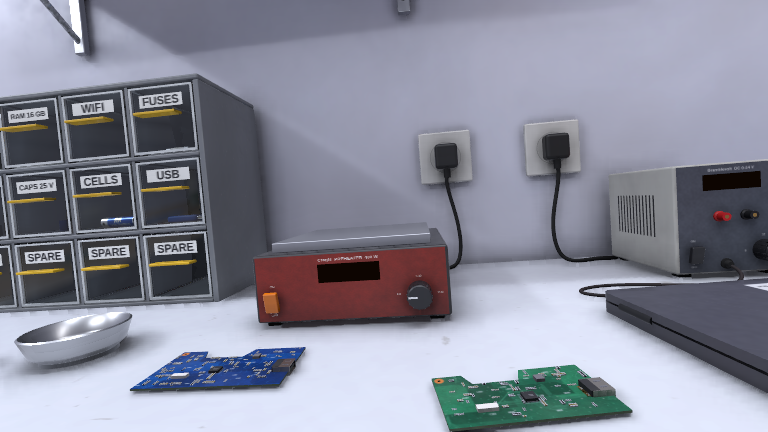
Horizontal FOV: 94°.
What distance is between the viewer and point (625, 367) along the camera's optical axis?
225 millimetres

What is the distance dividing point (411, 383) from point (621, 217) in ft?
1.47

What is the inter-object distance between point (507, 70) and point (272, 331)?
52.1cm

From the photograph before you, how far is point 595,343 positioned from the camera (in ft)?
0.86

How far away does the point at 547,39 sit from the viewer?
57.1cm

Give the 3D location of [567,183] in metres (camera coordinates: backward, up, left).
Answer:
(-0.579, 0.053, -0.298)

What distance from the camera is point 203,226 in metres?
0.47

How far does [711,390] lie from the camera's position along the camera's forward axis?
0.19 meters

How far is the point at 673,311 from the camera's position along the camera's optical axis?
26.2 centimetres

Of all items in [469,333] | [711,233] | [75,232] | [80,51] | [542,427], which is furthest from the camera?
[80,51]

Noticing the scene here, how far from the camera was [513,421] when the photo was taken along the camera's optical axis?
17.6 cm

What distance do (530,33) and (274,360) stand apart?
0.60 m

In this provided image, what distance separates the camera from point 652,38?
0.56 m

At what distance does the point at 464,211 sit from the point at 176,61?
57.0cm

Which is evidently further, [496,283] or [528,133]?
[528,133]

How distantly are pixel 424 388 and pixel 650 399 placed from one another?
0.12 m

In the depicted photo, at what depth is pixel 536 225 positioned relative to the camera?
23.11 inches

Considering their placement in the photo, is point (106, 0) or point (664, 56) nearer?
point (664, 56)

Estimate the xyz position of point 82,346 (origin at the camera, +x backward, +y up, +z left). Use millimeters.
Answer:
(-294, -107, 248)

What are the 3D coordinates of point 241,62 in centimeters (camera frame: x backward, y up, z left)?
(-62.1, 26.7, 24.8)

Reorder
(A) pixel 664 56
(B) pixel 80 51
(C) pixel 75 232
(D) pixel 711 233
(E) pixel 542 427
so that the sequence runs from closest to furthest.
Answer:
(E) pixel 542 427
(D) pixel 711 233
(C) pixel 75 232
(A) pixel 664 56
(B) pixel 80 51

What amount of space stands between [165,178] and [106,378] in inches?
10.97

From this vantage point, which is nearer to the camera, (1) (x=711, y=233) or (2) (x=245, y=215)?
(1) (x=711, y=233)
